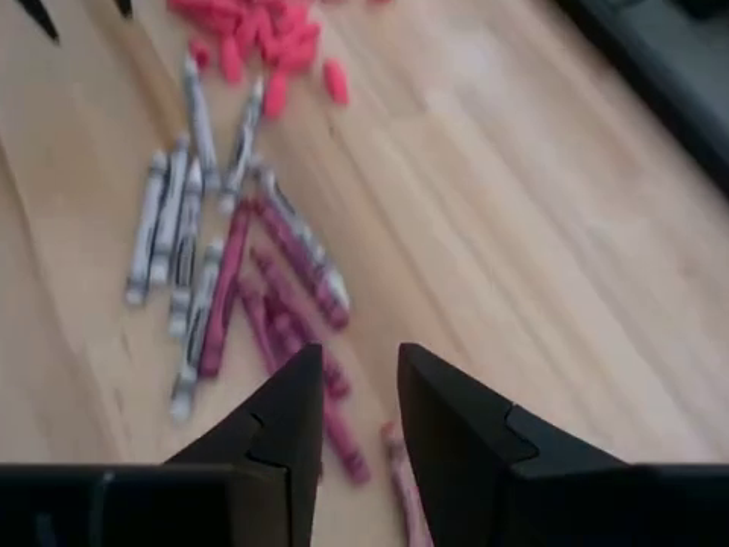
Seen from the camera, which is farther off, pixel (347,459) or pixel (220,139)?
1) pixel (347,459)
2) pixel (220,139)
2

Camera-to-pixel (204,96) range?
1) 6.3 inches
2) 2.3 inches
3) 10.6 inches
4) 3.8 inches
3

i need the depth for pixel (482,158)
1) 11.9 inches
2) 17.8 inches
1

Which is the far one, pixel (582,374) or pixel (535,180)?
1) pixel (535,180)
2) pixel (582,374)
1

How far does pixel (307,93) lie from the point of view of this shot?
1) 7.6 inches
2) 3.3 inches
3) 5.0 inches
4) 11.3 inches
4

